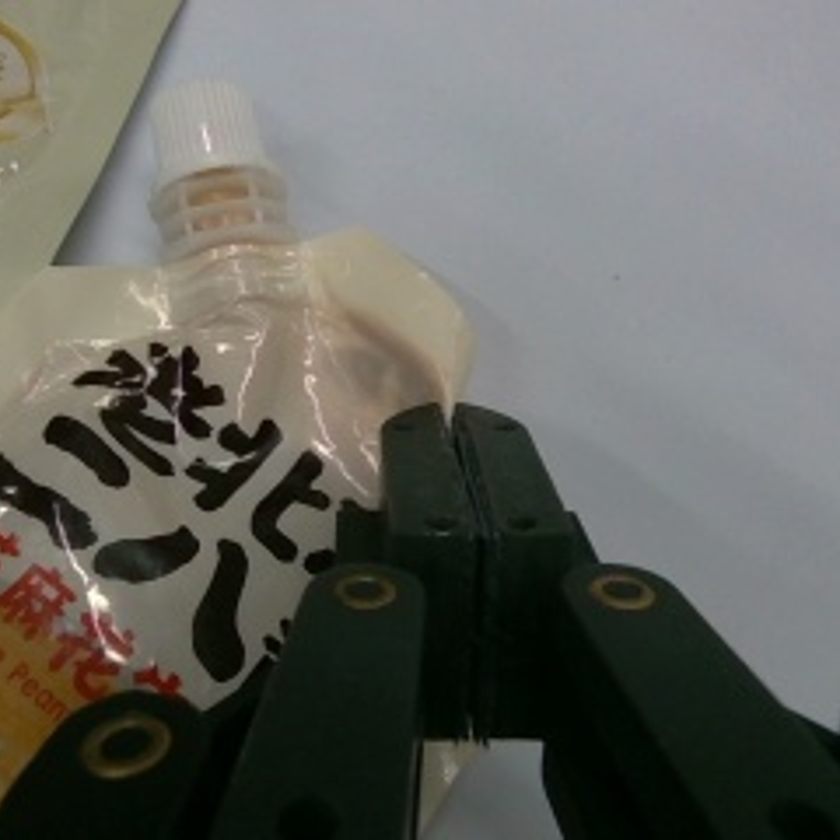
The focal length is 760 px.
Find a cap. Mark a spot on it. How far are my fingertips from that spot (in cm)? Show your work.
Where the fingertips would meet: at (440, 463), depth: about 11.2 cm
Cap: at (208, 138), depth: about 10.1 cm
Ahead = object depth - fingertip depth = 10.1 - 11.2 = -1.1 cm
Right of the fingertips: about -3.2 cm
Down from the fingertips: about -4.4 cm
Distance = sqrt(ahead^2 + right^2 + down^2) = sqrt((-1.1)^2 + (-3.2)^2 + (-4.4)^2) = 5.6 cm
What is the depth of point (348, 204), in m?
0.136
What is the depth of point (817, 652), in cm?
11.3
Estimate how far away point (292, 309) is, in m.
0.100
